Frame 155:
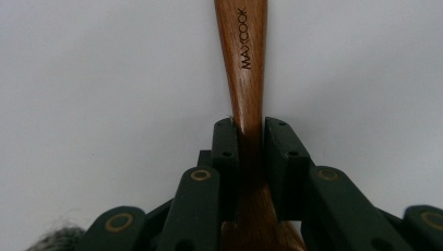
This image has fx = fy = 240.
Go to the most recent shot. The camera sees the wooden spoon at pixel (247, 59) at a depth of nine centimetres.
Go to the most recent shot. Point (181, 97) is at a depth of eleven centimetres.
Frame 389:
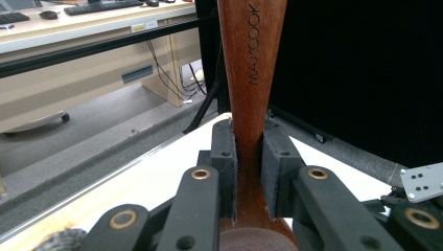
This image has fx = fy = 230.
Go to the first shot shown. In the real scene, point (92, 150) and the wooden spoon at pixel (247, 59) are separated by nine centimetres, point to point.
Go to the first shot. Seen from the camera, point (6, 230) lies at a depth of twelve centimetres.
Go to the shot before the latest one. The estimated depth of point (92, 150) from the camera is twelve centimetres.
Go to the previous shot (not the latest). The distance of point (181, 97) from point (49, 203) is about eight centimetres.
